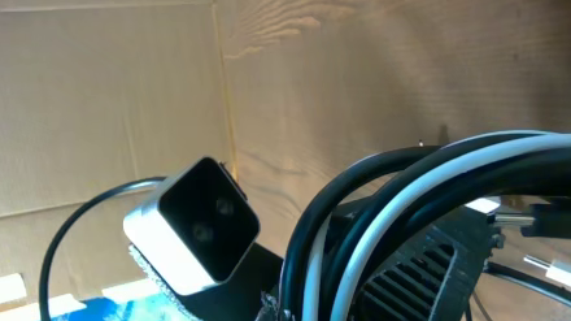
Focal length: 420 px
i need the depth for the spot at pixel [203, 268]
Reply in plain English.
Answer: Measured from the camera, the spot at pixel [203, 268] is 159 mm away.
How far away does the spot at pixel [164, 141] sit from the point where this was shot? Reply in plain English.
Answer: The photo places the spot at pixel [164, 141] at a depth of 923 mm.
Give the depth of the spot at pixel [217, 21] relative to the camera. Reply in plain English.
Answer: From the viewpoint of this photo, the spot at pixel [217, 21] is 931 mm away.
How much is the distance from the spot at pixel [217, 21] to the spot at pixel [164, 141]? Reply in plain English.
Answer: From the spot at pixel [217, 21] to the spot at pixel [164, 141] it is 283 mm.
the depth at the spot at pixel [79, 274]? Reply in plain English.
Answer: The estimated depth of the spot at pixel [79, 274] from the camera is 898 mm.
